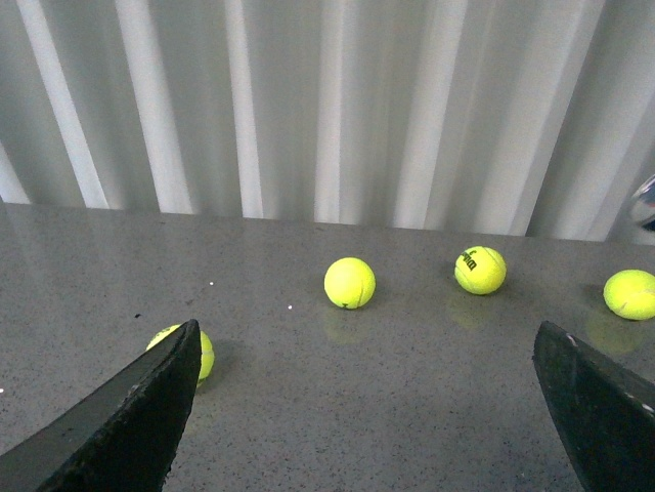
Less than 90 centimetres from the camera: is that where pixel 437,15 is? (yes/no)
yes

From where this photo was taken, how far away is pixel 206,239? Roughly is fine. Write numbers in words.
seventy centimetres

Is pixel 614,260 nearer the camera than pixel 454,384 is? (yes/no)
no

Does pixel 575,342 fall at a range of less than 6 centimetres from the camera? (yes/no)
no

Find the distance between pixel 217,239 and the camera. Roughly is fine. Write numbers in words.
seventy centimetres

